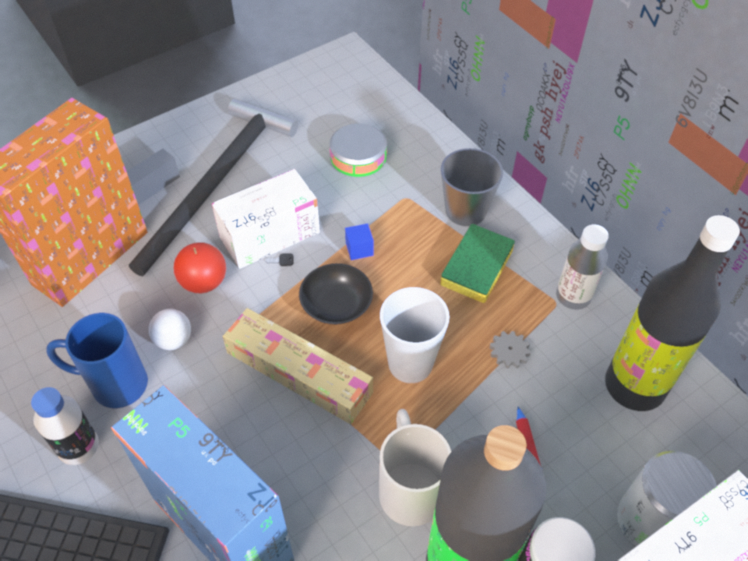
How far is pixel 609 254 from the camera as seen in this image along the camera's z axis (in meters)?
1.350

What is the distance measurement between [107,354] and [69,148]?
0.251 metres

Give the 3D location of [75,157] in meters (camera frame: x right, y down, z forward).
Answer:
(-0.350, -0.145, 0.943)

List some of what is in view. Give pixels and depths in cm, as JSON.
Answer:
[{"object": "box", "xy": [67, 201], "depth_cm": 96.8}, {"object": "hammer", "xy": [212, 178], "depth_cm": 116.0}]

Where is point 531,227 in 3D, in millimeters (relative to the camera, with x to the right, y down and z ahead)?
(223, -76, 1140)

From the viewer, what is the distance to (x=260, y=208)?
106.2 cm

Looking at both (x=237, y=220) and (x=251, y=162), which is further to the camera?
(x=251, y=162)

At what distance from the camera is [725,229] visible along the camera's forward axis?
749 mm

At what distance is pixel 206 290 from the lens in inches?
41.10

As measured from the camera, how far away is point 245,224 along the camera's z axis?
1.046m

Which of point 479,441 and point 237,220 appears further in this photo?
point 237,220

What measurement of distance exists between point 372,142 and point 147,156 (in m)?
0.341

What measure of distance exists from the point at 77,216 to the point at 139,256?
0.107 meters

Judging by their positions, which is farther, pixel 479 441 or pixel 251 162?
pixel 251 162

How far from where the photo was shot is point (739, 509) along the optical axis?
2.031 feet

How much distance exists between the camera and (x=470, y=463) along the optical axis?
2.112 ft

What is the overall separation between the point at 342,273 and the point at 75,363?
0.353 meters

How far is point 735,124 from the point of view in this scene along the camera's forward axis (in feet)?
3.299
